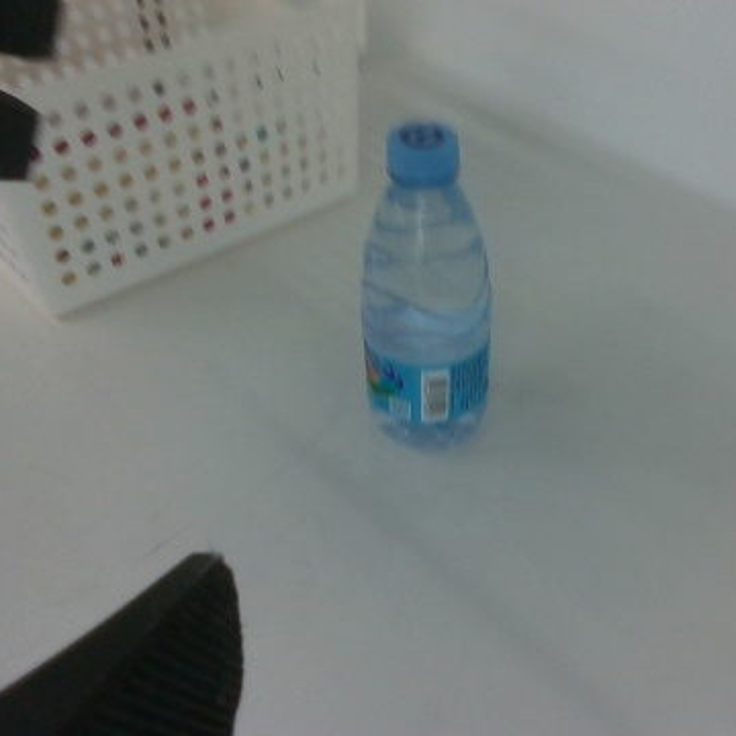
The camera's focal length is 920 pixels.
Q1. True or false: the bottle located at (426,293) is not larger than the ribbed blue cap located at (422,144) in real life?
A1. false

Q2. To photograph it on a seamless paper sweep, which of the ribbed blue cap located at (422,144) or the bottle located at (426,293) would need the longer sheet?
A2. the bottle

